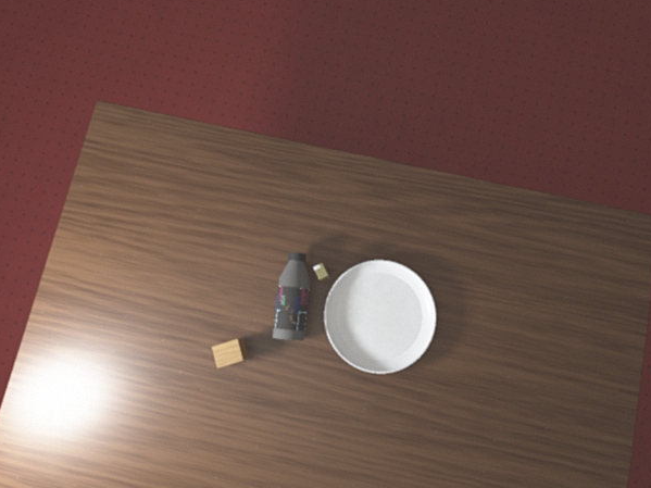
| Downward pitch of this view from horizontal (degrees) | 82° |
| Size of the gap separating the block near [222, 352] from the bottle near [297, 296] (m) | 0.052 m |
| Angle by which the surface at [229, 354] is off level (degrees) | 0° |
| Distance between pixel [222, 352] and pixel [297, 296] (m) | 0.148 m |
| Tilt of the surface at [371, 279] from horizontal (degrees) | 1° |
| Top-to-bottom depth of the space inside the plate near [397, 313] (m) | 0.019 m |
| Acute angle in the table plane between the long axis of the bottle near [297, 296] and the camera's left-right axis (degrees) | 84° |
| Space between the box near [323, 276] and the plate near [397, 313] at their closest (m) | 0.014 m |
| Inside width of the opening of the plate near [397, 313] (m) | 0.178 m |
